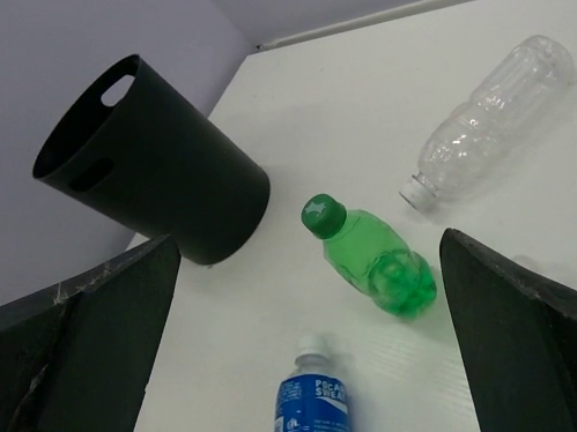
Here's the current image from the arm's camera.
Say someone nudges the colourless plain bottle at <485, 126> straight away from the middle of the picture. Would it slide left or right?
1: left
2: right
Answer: 2: right
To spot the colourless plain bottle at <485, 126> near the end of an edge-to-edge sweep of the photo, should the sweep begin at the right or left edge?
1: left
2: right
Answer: 1: left
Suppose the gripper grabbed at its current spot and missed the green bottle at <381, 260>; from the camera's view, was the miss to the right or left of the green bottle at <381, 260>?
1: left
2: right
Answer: 1: left
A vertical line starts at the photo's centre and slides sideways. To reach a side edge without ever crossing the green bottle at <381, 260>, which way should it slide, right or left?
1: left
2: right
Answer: 1: left
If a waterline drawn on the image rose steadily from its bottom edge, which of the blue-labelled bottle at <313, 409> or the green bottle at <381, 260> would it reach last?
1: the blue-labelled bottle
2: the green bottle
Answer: 2: the green bottle
